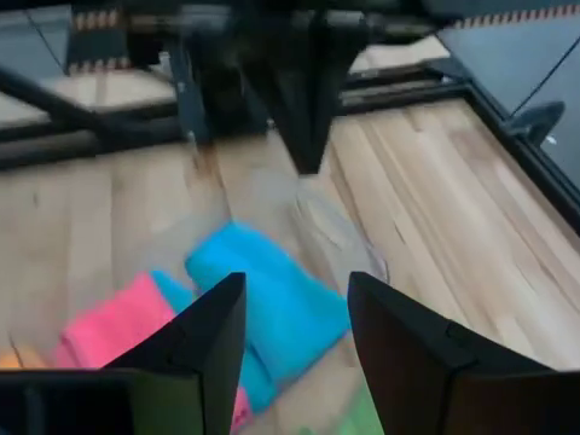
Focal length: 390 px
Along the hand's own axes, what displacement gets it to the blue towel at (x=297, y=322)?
Right: 16 mm, down: 143 mm and forward: 186 mm.
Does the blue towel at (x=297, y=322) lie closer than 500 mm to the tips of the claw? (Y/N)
Y.
